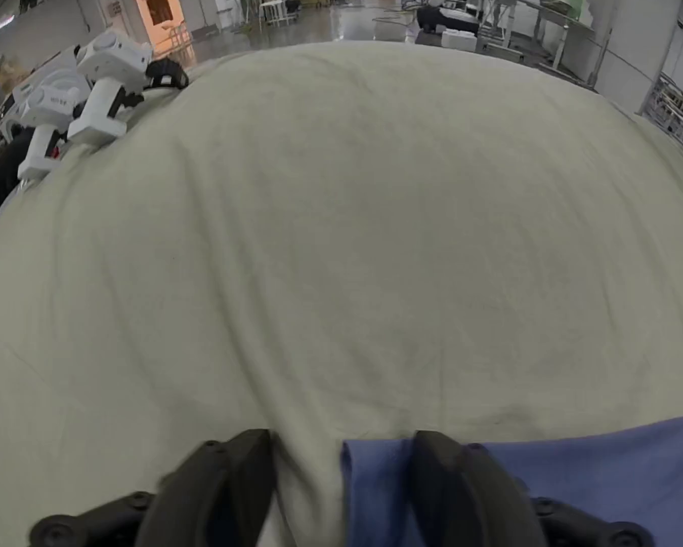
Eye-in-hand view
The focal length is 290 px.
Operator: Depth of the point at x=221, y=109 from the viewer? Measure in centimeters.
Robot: 27.5 centimeters
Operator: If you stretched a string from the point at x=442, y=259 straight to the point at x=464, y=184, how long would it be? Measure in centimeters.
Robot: 6.6 centimeters
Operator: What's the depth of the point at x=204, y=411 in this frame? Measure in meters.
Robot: 0.101 meters
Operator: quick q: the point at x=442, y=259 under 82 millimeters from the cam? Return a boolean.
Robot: false
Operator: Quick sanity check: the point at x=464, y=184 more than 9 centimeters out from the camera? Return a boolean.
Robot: true
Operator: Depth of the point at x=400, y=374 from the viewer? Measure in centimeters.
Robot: 10.7 centimeters
